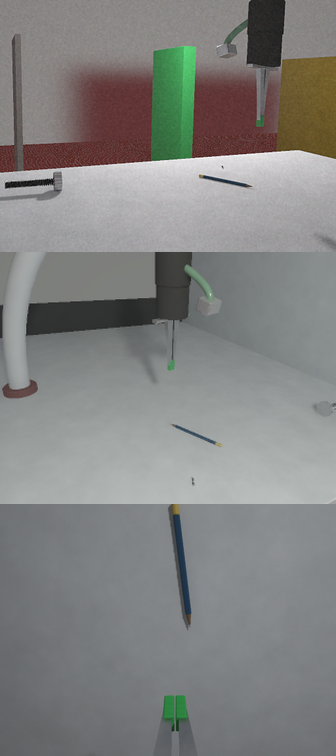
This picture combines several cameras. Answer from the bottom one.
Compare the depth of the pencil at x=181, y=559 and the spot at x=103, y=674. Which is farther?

the spot at x=103, y=674

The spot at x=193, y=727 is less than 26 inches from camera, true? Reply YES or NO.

YES

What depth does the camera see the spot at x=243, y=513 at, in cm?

24.8 centimeters

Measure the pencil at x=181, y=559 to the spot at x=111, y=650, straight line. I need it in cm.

13.7 centimeters

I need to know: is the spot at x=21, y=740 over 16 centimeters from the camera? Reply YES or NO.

YES

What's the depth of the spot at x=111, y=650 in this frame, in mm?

299 millimeters

